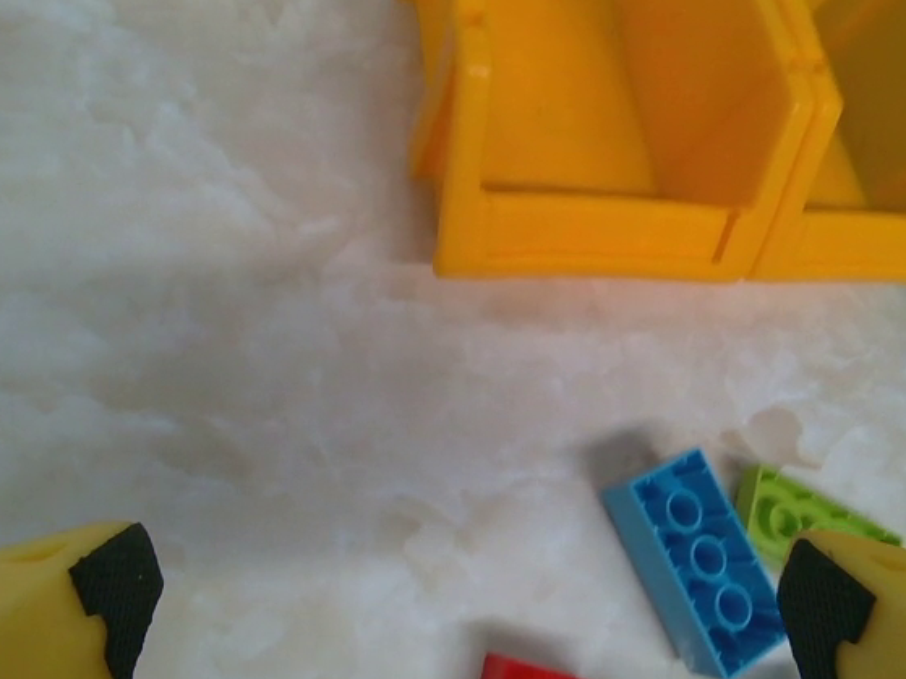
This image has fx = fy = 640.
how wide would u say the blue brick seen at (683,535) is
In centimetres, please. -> 3.6 cm
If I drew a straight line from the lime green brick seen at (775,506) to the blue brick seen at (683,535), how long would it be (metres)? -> Estimated: 0.045 m.
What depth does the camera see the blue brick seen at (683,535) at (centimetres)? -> About 20.6 cm.
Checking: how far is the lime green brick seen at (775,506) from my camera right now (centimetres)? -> It's roughly 22.6 cm from the lens.
